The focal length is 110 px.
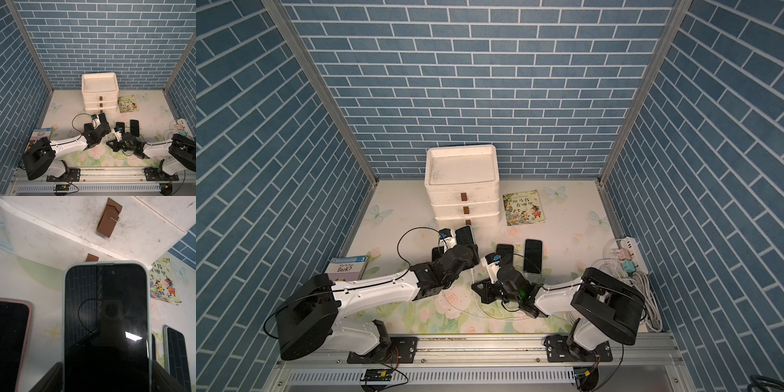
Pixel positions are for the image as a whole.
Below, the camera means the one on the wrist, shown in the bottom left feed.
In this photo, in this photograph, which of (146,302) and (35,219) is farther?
(35,219)

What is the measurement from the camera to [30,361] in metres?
0.154

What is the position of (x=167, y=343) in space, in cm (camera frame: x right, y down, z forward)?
(17.6, 11.7, 25.7)

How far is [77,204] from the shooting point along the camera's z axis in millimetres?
145

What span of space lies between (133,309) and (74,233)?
14.8 cm

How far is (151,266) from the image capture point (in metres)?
0.237

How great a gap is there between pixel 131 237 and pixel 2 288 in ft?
0.696

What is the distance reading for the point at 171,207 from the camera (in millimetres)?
140

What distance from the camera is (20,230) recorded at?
0.557 ft

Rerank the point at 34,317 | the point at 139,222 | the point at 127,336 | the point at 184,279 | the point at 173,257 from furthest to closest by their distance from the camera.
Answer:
1. the point at 173,257
2. the point at 184,279
3. the point at 34,317
4. the point at 139,222
5. the point at 127,336

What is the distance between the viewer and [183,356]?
259mm

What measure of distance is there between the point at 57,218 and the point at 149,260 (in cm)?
17.1

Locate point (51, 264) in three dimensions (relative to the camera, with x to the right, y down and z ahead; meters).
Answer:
(-0.087, -0.052, 0.220)

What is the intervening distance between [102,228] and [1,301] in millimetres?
173

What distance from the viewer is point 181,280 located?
1.454 feet

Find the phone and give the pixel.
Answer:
[106,315]

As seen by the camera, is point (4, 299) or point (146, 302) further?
point (4, 299)

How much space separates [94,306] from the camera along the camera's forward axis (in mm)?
88
